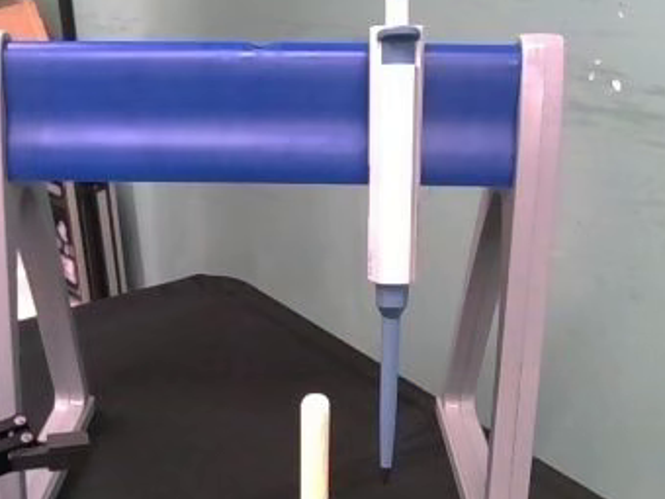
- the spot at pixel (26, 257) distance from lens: 46 cm
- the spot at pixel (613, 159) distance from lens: 75 cm
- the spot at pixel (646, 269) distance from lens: 75 cm
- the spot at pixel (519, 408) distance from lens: 41 cm
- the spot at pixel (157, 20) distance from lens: 138 cm
